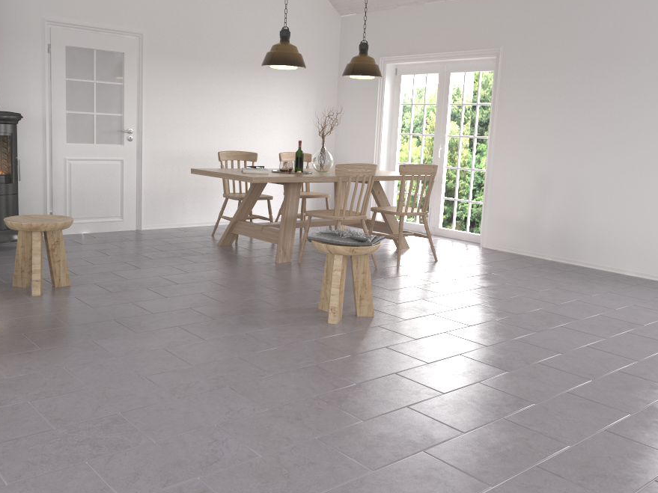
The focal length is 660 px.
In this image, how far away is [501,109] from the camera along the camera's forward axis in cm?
686

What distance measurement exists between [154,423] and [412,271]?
135 inches

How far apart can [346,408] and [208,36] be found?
18.4 feet

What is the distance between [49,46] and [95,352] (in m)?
4.11

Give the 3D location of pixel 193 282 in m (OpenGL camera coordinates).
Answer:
(-1.00, -0.26, -4.87)

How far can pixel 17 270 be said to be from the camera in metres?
4.45

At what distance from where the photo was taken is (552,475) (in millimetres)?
2326

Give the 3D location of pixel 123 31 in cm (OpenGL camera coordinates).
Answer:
(-209, 219, -666)

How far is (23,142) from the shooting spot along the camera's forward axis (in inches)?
244

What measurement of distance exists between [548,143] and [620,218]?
102cm

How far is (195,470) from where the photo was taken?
7.27 feet

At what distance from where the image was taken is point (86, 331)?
11.9ft

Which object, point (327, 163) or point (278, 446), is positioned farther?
point (327, 163)

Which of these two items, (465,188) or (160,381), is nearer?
(160,381)

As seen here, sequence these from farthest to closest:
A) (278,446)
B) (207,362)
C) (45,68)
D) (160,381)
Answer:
(45,68) → (207,362) → (160,381) → (278,446)

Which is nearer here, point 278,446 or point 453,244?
point 278,446

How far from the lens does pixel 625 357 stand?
367cm

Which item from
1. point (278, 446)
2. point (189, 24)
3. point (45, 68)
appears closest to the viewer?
point (278, 446)

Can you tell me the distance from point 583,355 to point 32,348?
289 centimetres

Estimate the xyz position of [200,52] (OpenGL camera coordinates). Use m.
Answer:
(-1.43, 2.15, -7.28)

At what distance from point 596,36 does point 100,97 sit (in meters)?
4.81

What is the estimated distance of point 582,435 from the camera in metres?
2.66

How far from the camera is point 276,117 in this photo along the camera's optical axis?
810 centimetres
